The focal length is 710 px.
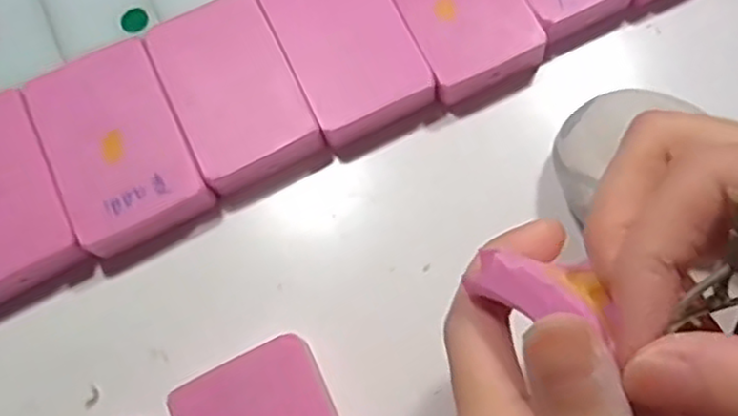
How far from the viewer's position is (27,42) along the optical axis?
0.286 m

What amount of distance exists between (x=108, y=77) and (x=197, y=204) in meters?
0.058

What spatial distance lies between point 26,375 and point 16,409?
0.035ft

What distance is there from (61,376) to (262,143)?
0.102m

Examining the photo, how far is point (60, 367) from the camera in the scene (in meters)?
0.259

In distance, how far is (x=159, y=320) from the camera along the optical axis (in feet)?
0.850

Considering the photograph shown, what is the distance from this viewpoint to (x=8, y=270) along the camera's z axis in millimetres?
255

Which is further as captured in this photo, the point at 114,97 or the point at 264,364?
the point at 114,97

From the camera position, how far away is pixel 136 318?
260 mm

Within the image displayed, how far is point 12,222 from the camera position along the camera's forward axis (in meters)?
0.255

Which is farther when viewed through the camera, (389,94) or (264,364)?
(389,94)

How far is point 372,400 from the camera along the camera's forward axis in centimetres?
24.1

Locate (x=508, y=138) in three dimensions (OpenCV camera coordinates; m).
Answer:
(0.053, -0.026, 0.265)

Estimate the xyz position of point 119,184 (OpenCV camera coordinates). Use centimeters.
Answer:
(-8.4, -0.9, 25.3)

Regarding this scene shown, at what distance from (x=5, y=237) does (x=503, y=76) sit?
18.2cm

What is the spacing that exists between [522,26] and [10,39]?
0.648ft

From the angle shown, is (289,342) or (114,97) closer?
(289,342)

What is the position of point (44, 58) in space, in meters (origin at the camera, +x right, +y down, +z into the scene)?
(-0.123, -0.058, 0.282)

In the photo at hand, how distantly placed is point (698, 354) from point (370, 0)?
7.08 inches

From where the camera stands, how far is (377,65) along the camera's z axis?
25.8 centimetres

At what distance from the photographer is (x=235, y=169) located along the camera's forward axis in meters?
0.253
